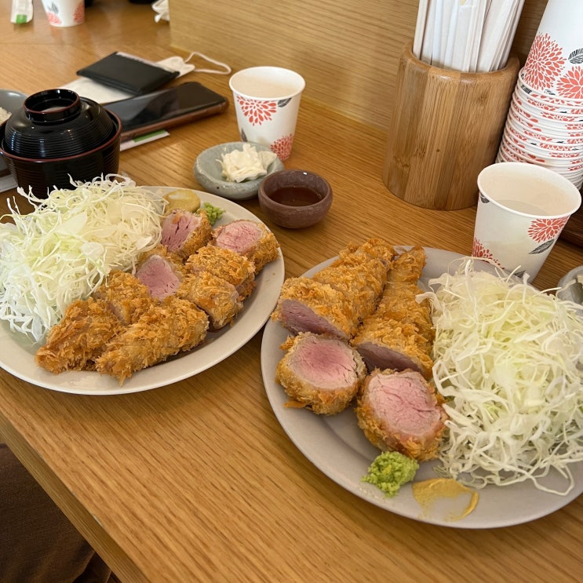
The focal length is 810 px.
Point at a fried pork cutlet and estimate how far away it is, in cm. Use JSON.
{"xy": [398, 321], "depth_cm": 58.8}
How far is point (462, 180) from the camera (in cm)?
70.3
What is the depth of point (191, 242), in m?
0.644
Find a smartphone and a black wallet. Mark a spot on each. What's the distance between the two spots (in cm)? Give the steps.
Smartphone: pixel (166, 108), depth ≈ 82.0 cm
Black wallet: pixel (128, 73), depth ≈ 88.0 cm
Gap in the image plane ≈ 7.3 cm
Depth gap = 88.0 − 82.0 = 6.0 cm
Straight-line distance = √(gap in the image plane² + depth gap²) = √(7.3² + 6.0²) = 9.4 cm
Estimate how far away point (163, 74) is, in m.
0.883
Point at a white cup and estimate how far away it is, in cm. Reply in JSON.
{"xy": [267, 106], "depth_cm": 72.4}
